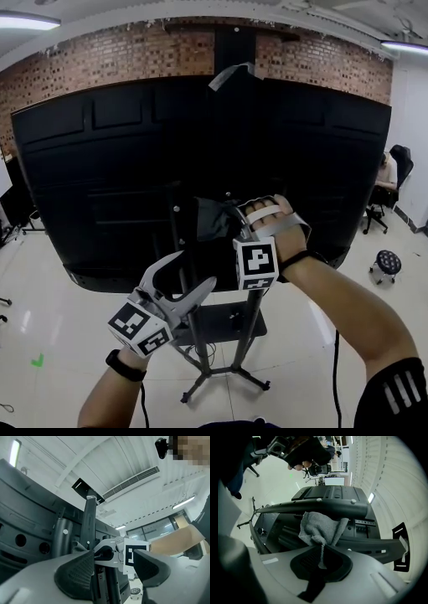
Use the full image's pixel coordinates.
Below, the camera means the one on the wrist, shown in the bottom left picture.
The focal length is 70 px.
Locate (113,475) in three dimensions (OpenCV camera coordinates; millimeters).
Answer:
(177, -1025, 1325)

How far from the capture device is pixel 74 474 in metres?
1.268

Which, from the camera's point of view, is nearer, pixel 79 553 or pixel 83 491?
pixel 79 553

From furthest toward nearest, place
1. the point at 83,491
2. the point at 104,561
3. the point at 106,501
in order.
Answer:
1. the point at 106,501
2. the point at 83,491
3. the point at 104,561

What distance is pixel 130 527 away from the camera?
3.732 metres

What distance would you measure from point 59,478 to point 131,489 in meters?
1.619

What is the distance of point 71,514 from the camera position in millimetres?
370

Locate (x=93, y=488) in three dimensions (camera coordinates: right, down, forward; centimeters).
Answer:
(-30.9, -82.1, 162.7)

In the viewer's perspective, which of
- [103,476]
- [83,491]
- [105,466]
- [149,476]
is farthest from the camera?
[103,476]

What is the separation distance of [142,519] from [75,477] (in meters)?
3.424

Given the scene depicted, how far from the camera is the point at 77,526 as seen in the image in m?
0.361

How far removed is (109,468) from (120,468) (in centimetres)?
23.7

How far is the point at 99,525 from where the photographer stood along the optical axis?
0.548 metres

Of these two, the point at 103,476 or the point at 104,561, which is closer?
the point at 104,561

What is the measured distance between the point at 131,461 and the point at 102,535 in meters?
1.541

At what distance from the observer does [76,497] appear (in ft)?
6.016

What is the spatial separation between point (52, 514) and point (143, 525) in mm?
4007

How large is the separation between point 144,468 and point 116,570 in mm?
1870

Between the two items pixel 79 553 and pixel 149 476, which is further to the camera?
pixel 149 476

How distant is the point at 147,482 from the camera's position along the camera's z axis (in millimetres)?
1142

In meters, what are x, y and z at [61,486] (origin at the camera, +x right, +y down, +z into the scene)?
(-1.127, -0.841, 1.441)

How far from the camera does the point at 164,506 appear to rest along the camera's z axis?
2.377m

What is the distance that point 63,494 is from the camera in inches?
65.22
